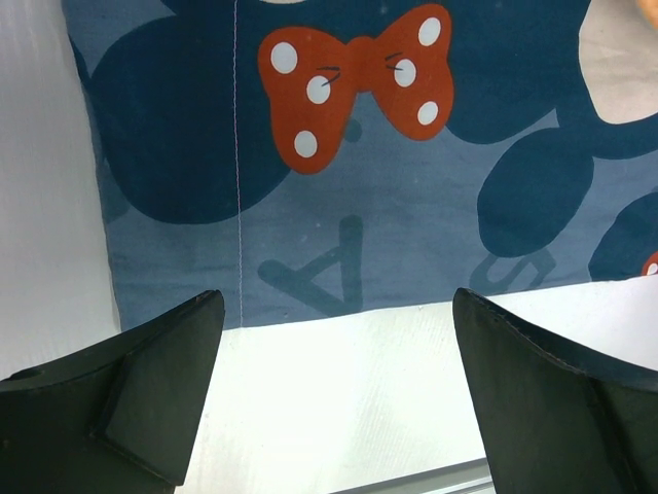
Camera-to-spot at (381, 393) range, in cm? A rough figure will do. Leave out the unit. 25
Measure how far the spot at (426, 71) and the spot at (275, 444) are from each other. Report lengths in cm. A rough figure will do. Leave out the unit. 22
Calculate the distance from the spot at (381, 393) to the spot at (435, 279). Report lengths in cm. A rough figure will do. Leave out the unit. 9
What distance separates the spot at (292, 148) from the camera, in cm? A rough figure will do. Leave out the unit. 15
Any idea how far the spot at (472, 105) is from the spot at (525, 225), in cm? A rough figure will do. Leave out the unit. 8
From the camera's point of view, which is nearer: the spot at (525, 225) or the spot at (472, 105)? spot at (472, 105)
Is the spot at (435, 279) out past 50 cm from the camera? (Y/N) N
